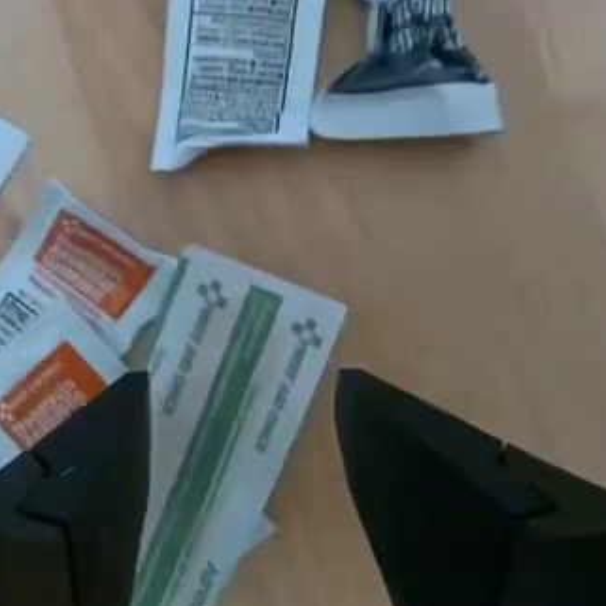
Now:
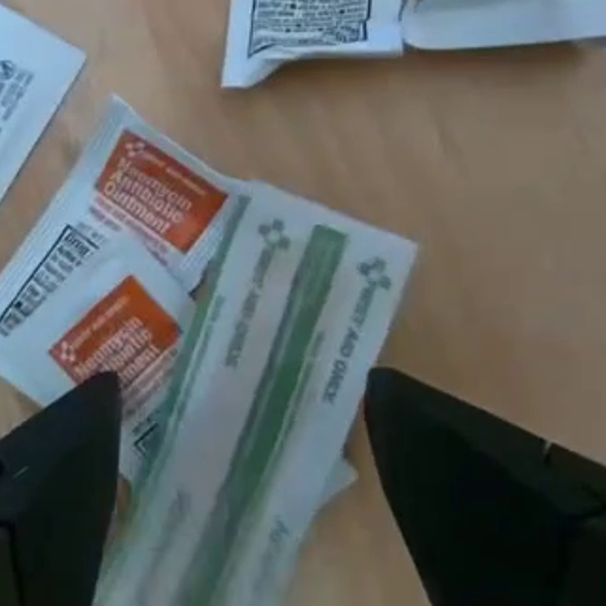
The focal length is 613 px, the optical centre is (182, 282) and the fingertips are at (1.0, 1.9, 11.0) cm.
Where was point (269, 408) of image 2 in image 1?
[202, 457]
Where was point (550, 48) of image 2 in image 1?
[440, 139]
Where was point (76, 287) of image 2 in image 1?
[16, 351]
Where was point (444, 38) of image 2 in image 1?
[348, 129]
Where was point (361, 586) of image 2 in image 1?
out of view
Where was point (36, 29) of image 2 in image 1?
out of view
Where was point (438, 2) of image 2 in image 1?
[343, 98]
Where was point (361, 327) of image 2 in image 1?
[293, 382]
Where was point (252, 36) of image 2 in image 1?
[179, 124]
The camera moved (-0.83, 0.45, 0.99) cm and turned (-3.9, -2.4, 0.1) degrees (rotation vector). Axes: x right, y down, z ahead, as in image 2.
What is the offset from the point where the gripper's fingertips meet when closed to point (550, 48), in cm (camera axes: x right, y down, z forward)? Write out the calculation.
Same point in image 1: (440, 139)
Lens distortion: small
With the camera's turn undone = (440, 139) rotated by (3.9, 2.4, -0.1) degrees = (476, 91)
Parallax in x = 476 − 550 = -74 px
Pixels from centre = 476 − 182 = 294 px
Depth = (focal length × move right − pixels from centre × move ahead) ÷ parallax = (613 × (-0.83) − 294 × 0.99) ÷ (-74) = (-508.79 − 291.06) ÷ (-74) = -799.85 ÷ (-74) = 10.8 cm
Right of the camera = (x − centre x) × depth ÷ focal length = (550 − 182) × 10.8 ÷ 613 = 6.5 cm
Down from the camera = (y − centre y) × depth ÷ focal length = (48 − 282) × 10.8 ÷ 613 = -4.1 cm
Offset = (right, down, depth) − fingertips = (6.5, -4.1, 10.8) − (1.0, 1.9, 11.0) = (5.5, -6.0, -0.2) cm
If I closed now, would that point be between the fingertips? no
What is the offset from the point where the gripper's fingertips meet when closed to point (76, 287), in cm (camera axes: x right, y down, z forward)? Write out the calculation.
Same point in image 1: (16, 351)
Lens distortion: small
With the camera's turn undone = (16, 351) rotated by (3.9, 2.4, -0.1) degrees = (44, 309)
Parallax in x = 44 − 76 = -32 px
Pixels from centre = 44 − 182 = -138 px
Depth = (focal length × move right − pixels from centre × move ahead) ÷ parallax = (613 × (-0.83) − (-138) × 0.99) ÷ (-32) = (-508.79 − (-136.62)) ÷ (-32) = -372.17 ÷ (-32) = 11.6 cm
Right of the camera = (x − centre x) × depth ÷ focal length = (76 − 182) × 11.6 ÷ 613 = -2.0 cm
Down from the camera = (y − centre y) × depth ÷ focal length = (287 − 282) × 11.6 ÷ 613 = 0.1 cm
Offset = (right, down, depth) − fingertips = (-2.0, 0.1, 11.6) − (1.0, 1.9, 11.0) = (-3.0, -1.8, 0.6) cm
If I closed now, would that point be between the fingertips? maybe
